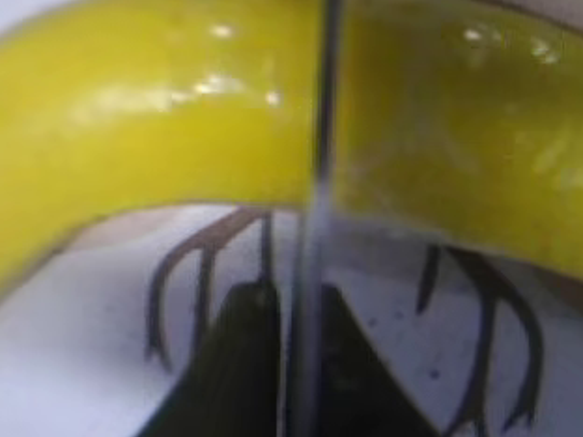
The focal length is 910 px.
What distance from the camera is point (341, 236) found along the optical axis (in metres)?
0.158

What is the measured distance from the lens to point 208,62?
0.122 metres

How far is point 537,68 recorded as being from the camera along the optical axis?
12.2cm

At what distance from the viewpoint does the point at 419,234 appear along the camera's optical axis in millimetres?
133

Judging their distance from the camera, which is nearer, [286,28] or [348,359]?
[348,359]

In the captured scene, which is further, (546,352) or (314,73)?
(546,352)

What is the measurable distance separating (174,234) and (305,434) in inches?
2.70

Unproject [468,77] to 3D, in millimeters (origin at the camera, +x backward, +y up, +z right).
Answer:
(-122, 19, 24)

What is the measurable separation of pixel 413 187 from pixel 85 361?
7.4 centimetres

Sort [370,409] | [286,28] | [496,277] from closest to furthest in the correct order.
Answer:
[370,409] → [286,28] → [496,277]

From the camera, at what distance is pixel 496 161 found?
12.4 cm

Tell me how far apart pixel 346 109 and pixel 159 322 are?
61mm

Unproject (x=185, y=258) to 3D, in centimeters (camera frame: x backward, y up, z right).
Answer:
(-16.2, -0.7, -1.9)

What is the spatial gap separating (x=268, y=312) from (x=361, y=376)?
18mm

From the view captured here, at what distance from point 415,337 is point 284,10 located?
0.066m

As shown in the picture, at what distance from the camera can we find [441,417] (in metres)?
0.162

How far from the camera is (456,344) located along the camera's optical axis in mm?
160

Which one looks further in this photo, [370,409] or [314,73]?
[314,73]

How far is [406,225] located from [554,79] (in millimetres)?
28

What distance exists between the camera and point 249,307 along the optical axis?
111 mm

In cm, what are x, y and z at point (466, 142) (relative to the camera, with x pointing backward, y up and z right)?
(-12.4, 1.0, 2.4)

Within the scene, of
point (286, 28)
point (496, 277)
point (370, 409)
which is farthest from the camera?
point (496, 277)

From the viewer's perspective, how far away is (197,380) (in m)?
0.094
